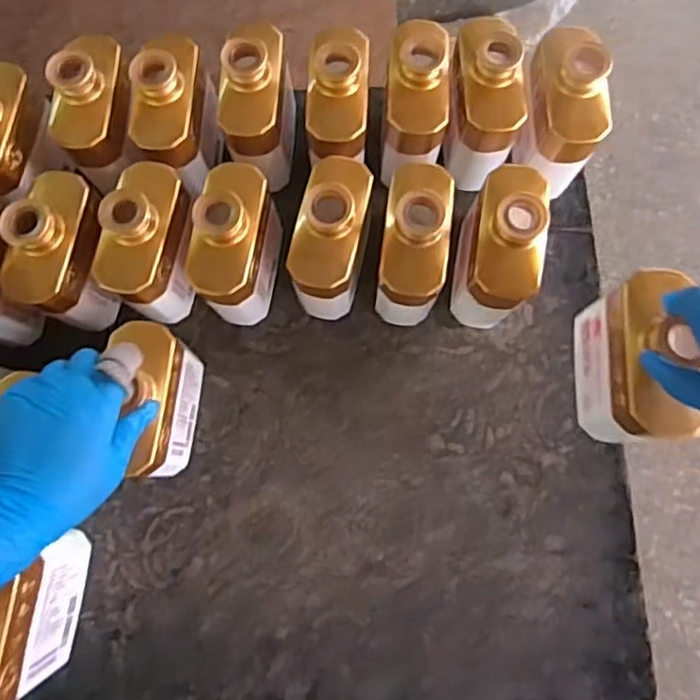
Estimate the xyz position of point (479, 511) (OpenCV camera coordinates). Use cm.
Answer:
(11.4, 13.6, 62.2)

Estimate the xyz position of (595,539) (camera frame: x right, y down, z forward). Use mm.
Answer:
(214, 158, 617)

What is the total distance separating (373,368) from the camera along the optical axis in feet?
2.087

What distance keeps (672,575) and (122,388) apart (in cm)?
117.2

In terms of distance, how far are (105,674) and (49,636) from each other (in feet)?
0.260

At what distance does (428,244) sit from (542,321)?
7.33 inches

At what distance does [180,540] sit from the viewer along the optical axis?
24.60 inches

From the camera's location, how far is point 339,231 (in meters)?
0.513

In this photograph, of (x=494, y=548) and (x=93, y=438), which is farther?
(x=494, y=548)

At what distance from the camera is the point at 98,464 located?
0.427 metres

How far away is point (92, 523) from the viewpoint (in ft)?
2.054

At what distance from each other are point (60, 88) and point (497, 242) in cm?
39.1

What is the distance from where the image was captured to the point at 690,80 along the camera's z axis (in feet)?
4.730

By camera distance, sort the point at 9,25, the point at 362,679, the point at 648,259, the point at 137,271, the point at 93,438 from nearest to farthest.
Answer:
the point at 93,438 → the point at 137,271 → the point at 362,679 → the point at 9,25 → the point at 648,259

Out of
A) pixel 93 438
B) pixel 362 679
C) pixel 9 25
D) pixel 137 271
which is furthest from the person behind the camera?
pixel 9 25

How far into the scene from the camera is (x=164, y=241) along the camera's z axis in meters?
0.522

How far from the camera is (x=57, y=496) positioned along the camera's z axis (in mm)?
404

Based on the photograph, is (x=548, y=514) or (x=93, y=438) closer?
(x=93, y=438)

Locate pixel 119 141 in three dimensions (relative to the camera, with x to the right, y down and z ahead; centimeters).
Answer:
(-21.8, -19.9, 57.4)

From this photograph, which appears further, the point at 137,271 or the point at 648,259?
the point at 648,259

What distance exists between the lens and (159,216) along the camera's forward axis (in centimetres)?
51.5

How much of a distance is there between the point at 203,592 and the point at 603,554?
354 mm

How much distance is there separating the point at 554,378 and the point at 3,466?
467 millimetres
